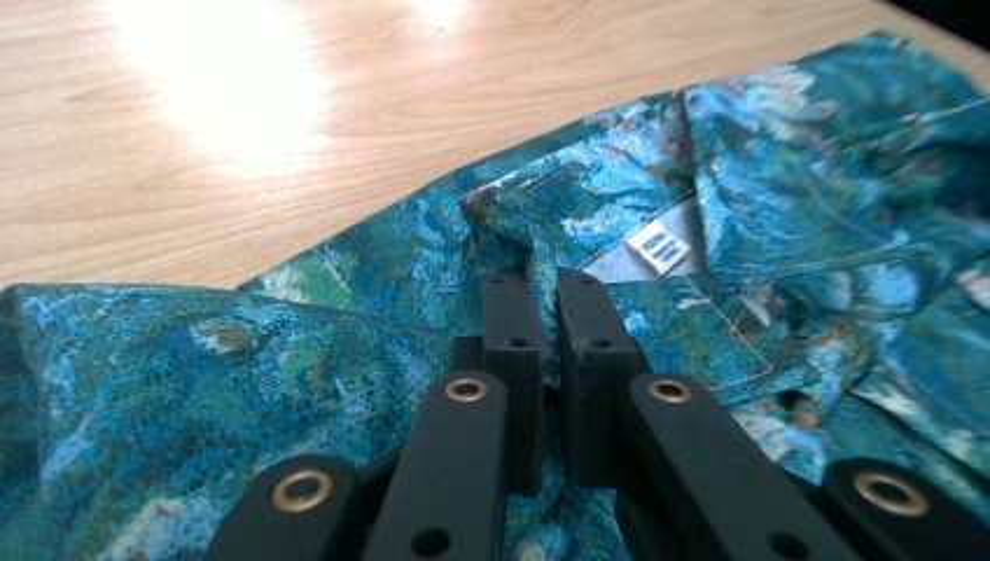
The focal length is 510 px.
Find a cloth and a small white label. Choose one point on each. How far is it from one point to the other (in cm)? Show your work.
Cloth: pixel (173, 384), depth ≈ 8.3 cm
Small white label: pixel (661, 251), depth ≈ 16.1 cm
Gap across the image ≈ 10.9 cm
Depth gap = 16.1 - 8.3 = 7.8 cm
Total distance = sqrt(gap across the image^2 + depth gap^2) = sqrt(10.9^2 + 7.8^2) = 13.4 cm
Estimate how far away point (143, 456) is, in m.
0.076
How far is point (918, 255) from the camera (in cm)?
17.5
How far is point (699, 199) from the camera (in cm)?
17.3
